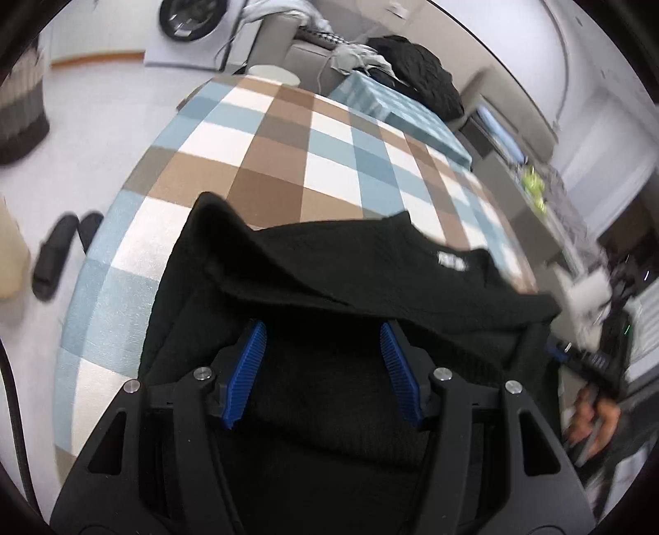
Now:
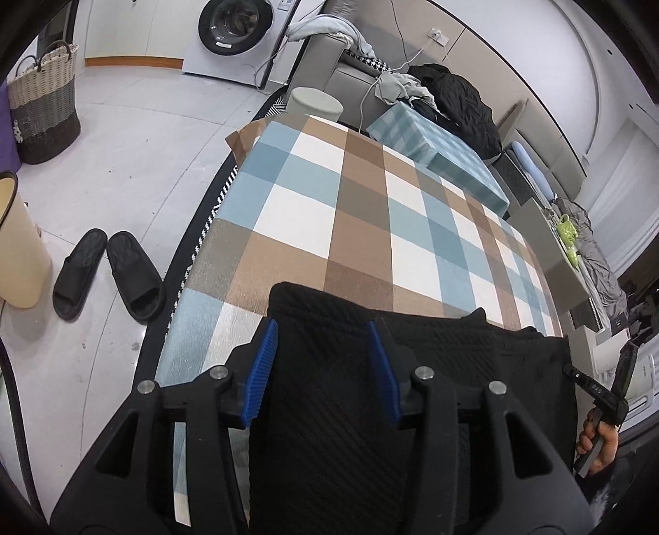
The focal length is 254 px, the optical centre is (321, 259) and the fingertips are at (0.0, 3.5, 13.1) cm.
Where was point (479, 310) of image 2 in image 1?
[404, 214]
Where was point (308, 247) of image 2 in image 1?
[223, 159]
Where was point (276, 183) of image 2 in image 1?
[204, 120]
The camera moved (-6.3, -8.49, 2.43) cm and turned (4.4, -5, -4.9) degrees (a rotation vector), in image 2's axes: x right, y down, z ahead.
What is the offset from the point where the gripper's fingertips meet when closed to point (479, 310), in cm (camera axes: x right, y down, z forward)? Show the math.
Same point in image 1: (404, 214)
Lens distortion: too large to triangulate
Depth by eye ≈ 25.7 cm
Right of the camera ≈ 18.9 cm
Down from the camera ≈ 6.2 cm
From the fingertips = (right, down, depth) - fingertips = (18.9, 6.2, 25.7) - (0.0, 3.5, 13.1) = (18.9, 2.7, 12.6) cm
Would the fingertips close on that exact spot? no
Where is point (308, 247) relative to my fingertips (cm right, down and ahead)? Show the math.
Same point in image 1: (223, 159)
Lens distortion: too large to triangulate
Depth by eye ≈ 23.5 cm
Right of the camera = (x - centre x) · depth / focal length = (308 - 321) · 23.5 / 254 = -1.2 cm
Down from the camera = (y - centre y) · depth / focal length = (247 - 259) · 23.5 / 254 = -1.1 cm
From the fingertips = (right, down, depth) - fingertips = (-1.2, -1.1, 23.5) - (0.0, 3.5, 13.1) = (-1.2, -4.6, 10.4) cm
Would the fingertips close on that exact spot? no
